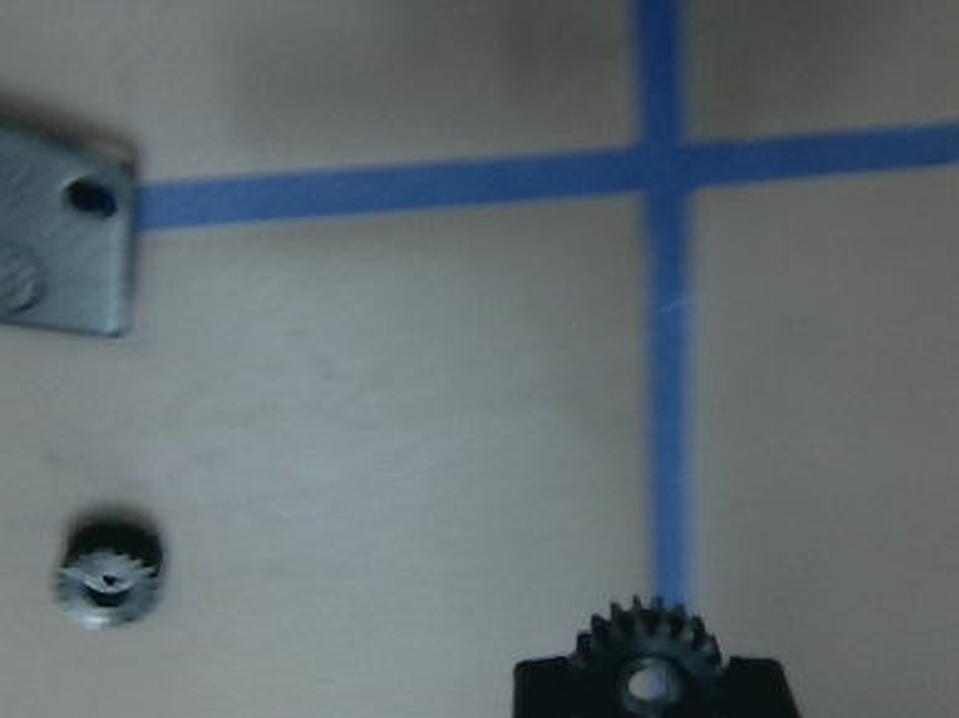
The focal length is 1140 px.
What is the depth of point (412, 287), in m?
0.218
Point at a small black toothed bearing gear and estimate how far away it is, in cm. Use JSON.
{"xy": [647, 662], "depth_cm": 15.2}
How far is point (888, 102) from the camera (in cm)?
21.5
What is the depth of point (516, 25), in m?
0.201
